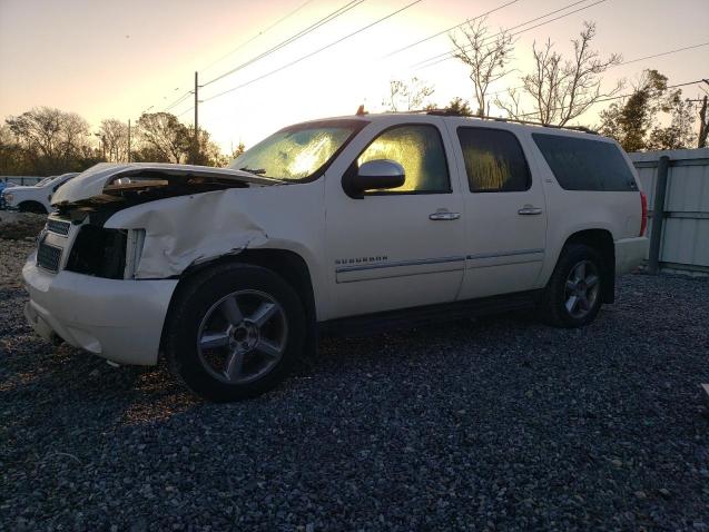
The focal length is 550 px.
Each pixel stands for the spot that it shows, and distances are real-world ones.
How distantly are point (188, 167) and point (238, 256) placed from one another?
61cm

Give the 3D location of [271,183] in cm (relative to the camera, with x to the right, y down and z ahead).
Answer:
(-52, -52, 345)

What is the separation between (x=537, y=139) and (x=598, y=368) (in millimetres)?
2121

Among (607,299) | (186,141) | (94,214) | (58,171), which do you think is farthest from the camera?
(58,171)

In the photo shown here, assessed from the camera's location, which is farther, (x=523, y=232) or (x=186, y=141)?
(x=186, y=141)

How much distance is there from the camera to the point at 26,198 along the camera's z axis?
17386 millimetres

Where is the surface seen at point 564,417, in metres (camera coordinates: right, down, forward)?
(1.23, 0.89, 3.21)

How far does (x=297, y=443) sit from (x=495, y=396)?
1.38 m

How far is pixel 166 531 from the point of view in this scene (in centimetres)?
210

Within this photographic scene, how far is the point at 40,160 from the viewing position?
65.2 m

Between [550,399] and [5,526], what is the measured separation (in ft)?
9.65

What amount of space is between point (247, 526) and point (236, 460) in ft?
1.75

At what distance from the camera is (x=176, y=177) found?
3212mm

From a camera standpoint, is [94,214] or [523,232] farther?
[523,232]

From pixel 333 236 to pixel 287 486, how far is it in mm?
1662

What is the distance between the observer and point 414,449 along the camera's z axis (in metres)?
2.80

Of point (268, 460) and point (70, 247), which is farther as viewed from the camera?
point (70, 247)

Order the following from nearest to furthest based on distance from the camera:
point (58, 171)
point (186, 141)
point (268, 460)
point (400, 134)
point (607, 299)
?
point (268, 460) → point (400, 134) → point (607, 299) → point (186, 141) → point (58, 171)

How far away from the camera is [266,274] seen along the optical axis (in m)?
3.36

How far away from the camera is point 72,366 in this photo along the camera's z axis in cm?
387

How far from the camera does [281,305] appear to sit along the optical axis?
3432 mm

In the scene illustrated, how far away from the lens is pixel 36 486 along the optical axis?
2.37 meters

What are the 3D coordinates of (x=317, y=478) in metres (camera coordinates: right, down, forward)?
(-0.17, 0.97, 2.50)
